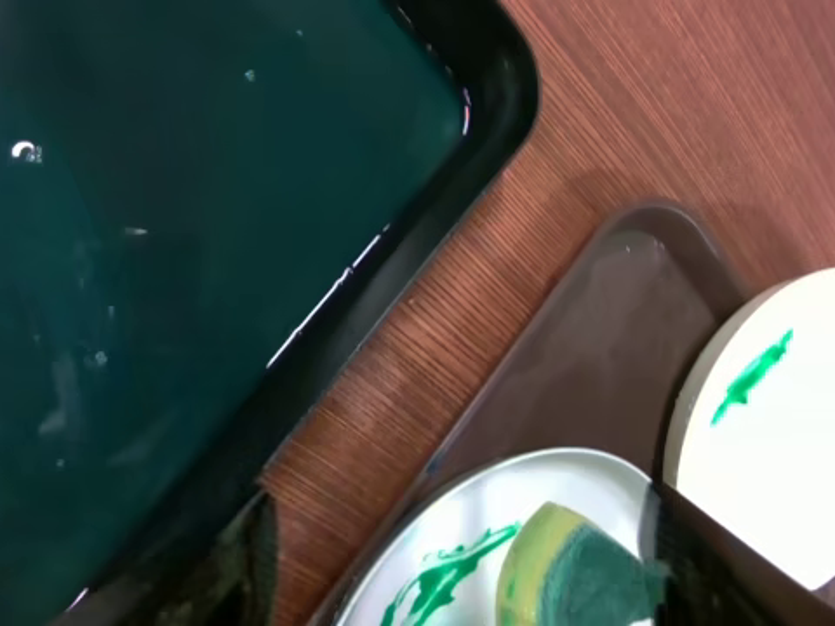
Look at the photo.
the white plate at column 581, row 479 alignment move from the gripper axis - 5.4 cm to the right, 10.5 cm down
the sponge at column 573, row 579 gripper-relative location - 4.5 cm to the right, 11.9 cm down, 8.3 cm forward
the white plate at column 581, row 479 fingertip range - 17.1 cm
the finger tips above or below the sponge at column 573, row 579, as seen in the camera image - above
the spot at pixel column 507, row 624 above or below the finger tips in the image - below
